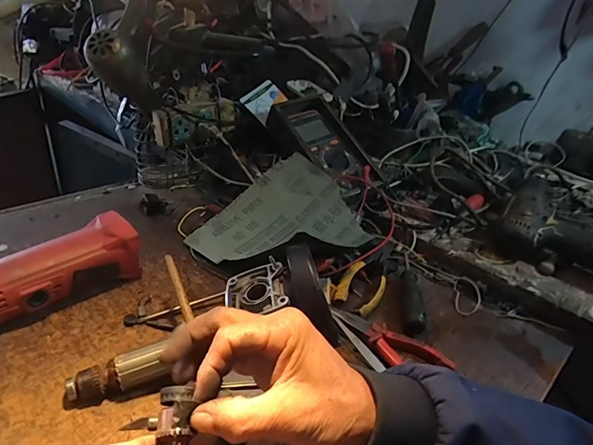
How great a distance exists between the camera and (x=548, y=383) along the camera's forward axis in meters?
0.436

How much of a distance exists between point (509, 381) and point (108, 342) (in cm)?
40.5

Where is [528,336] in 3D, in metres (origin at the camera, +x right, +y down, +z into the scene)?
(0.271, 0.135, 0.499)

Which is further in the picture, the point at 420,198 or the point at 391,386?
the point at 420,198

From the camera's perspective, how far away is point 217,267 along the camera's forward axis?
0.486 m

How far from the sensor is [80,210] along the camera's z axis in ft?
1.847

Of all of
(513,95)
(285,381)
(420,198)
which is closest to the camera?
(285,381)

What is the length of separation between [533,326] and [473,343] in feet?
0.320

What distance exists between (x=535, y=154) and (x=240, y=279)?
31.09 inches

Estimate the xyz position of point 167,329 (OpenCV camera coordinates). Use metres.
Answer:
(-0.133, 0.110, 0.397)

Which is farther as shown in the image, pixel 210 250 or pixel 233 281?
pixel 210 250

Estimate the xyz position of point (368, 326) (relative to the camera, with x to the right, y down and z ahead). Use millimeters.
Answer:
(76, 112, 437)

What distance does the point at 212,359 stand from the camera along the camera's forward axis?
0.243 m

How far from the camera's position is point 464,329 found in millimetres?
487

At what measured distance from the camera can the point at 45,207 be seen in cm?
56.3

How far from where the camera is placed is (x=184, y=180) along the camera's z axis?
2.207 ft

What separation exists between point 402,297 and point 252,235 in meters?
0.205

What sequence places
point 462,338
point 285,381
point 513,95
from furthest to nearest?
point 513,95 > point 462,338 > point 285,381

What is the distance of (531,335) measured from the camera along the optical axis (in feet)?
1.647

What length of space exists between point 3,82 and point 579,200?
7.642 feet

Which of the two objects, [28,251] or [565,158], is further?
[565,158]

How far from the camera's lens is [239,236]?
535mm

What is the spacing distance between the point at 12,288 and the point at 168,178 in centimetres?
33.5
